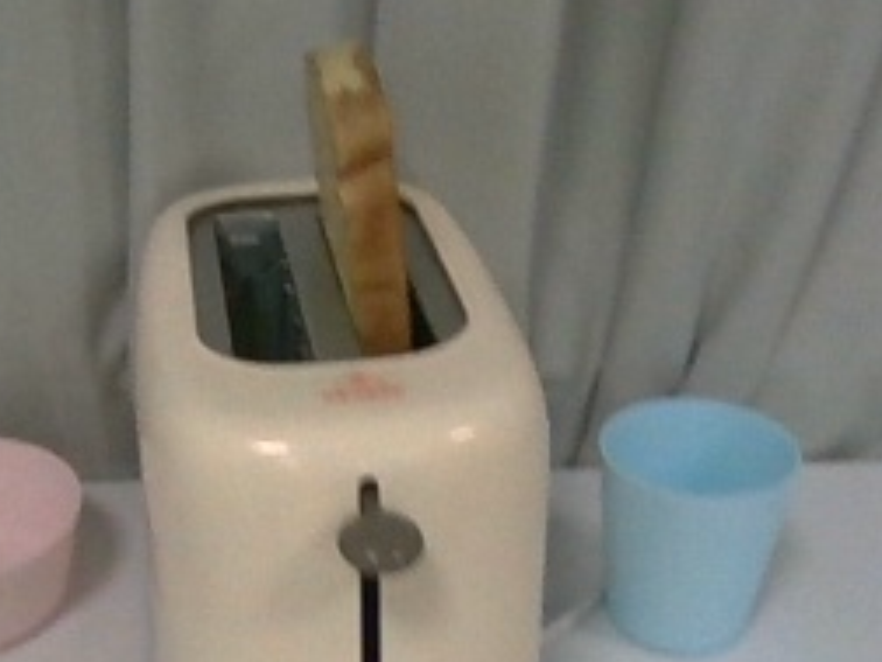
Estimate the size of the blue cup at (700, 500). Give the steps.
True size ≈ 10.2 cm
Opposite edges: (700, 401), (700, 653)
Size in the image = 653 - 401 = 252 px
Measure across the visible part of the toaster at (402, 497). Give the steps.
True size ≈ 12.3 cm
Opposite edges: (150, 517), (548, 486)
Size in the image = √((548 - 150)² + (517 - 486)²) = 399 px
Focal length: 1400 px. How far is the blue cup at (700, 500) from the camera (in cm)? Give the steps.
Depth = focal length × true size / size in the image = 1400 × 10.2 / 252 = 56.7 cm
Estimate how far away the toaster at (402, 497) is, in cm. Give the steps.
Depth = focal length × true size / size in the image = 1400 × 12.3 / 399 = 43.2 cm
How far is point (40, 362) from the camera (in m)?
0.625
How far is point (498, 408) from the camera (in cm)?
41.3
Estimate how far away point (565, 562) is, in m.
0.615
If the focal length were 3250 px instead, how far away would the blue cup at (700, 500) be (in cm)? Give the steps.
Depth = focal length × true size / size in the image = 3250 × 10.2 / 252 = 131.5 cm
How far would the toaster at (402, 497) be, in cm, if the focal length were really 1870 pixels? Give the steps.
Depth = focal length × true size / size in the image = 1870 × 12.3 / 399 = 57.6 cm
